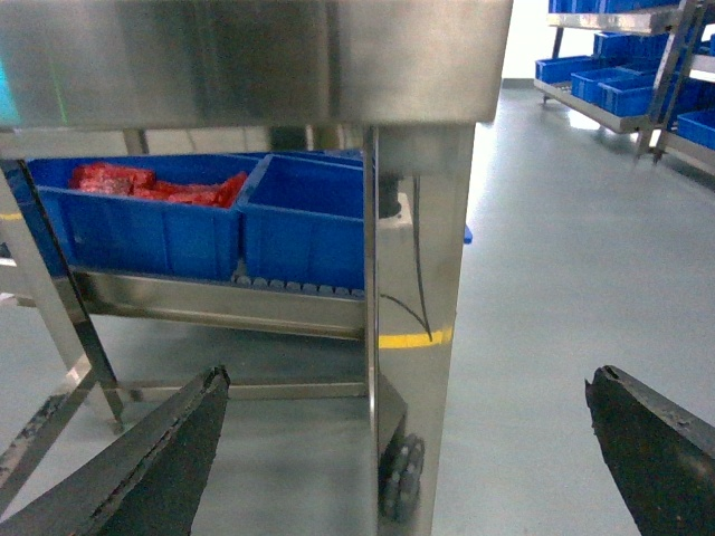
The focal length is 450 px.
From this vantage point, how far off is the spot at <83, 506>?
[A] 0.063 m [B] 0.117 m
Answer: [A]
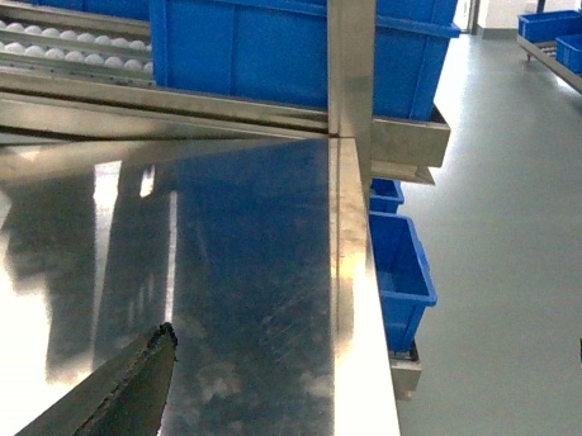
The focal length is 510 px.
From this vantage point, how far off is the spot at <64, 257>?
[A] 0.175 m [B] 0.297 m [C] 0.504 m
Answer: [C]
